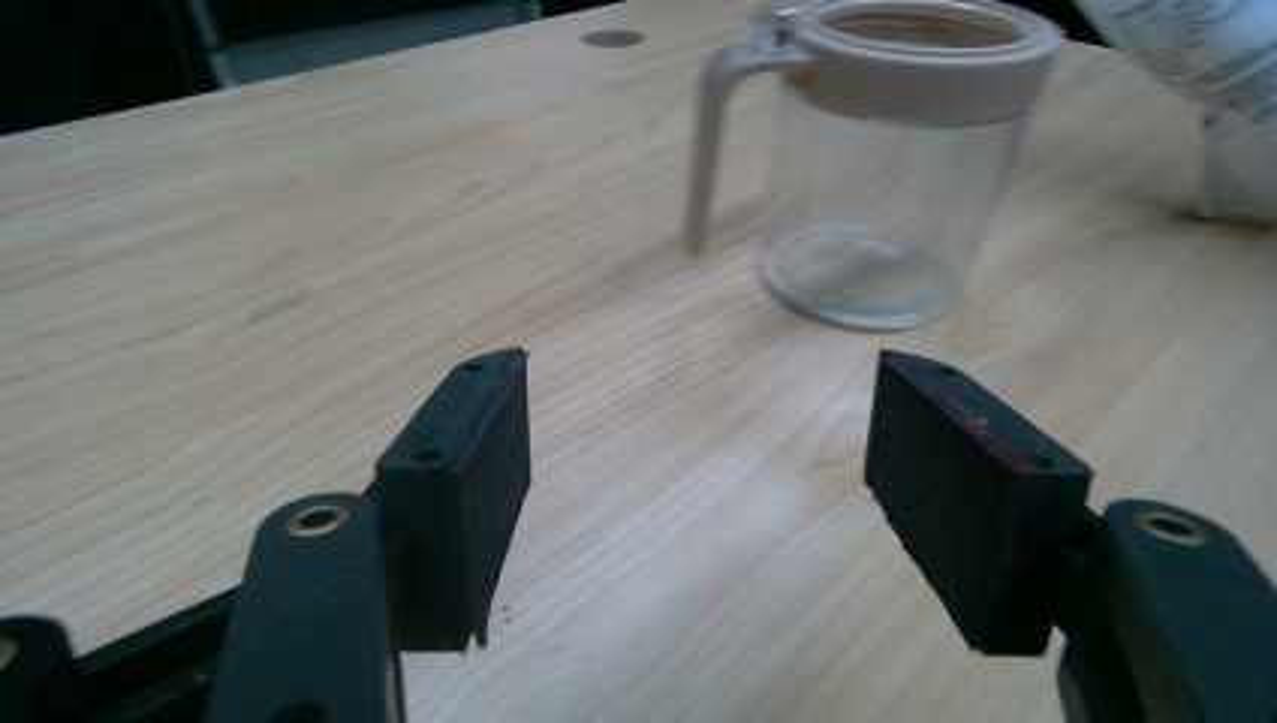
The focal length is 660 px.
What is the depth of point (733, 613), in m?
0.154
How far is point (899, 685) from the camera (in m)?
0.141
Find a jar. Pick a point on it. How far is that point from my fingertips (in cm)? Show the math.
Where the fingertips would meet: pixel (694, 405), depth ≈ 11.4 cm
Jar: pixel (889, 167), depth ≈ 19.5 cm
Ahead = object depth - fingertip depth = 19.5 - 11.4 = 8.1 cm
Right of the fingertips ≈ 6.5 cm
Down from the fingertips ≈ -6.6 cm
Straight-line distance = √(ahead² + right² + down²) = √(8.1² + 6.5² + (-6.6)²) = 12.3 cm
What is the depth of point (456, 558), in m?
0.071
